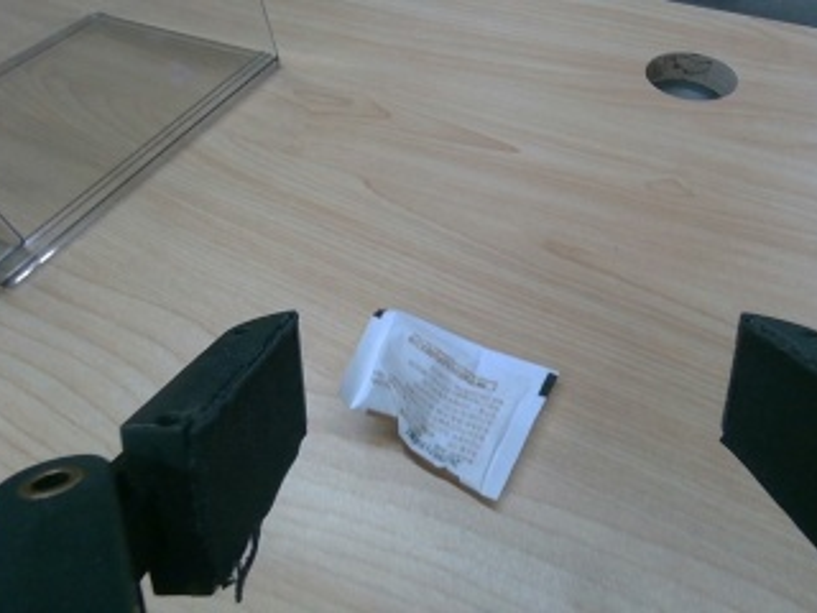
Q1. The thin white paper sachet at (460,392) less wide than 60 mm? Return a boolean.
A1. true

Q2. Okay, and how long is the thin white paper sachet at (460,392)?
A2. 61 mm

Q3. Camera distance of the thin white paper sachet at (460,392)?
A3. 190 mm

